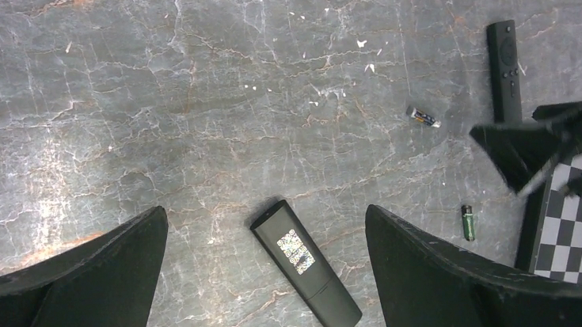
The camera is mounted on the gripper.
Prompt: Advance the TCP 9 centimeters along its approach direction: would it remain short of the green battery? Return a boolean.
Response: True

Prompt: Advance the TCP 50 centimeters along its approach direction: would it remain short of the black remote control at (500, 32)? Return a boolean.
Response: False

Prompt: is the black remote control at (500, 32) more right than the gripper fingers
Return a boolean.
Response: True

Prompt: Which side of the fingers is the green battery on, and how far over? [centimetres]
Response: 23.4 centimeters right

